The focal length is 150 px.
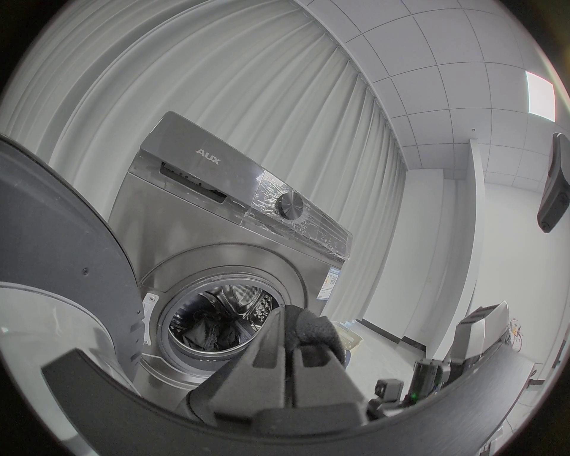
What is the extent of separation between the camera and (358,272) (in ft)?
5.609

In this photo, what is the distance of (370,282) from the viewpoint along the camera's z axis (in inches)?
78.27

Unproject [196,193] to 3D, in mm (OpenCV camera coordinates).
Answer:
(-147, -57, 230)

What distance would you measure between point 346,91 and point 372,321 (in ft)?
9.940

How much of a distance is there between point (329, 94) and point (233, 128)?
0.971m

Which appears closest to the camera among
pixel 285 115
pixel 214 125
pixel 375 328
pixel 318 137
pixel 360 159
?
pixel 214 125

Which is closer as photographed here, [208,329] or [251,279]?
[251,279]

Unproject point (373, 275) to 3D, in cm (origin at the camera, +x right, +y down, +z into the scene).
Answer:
(128.2, 70.6, 200.3)

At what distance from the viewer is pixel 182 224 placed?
0.226 metres

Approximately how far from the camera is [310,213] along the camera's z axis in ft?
1.223

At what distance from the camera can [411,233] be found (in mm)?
2037

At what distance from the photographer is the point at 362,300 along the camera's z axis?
197.4cm

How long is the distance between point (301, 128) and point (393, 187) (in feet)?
6.179

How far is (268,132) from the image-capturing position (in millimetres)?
827

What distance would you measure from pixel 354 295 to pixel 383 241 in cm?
90.7

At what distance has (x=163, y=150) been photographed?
0.595 ft

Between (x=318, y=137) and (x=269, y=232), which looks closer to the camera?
(x=269, y=232)
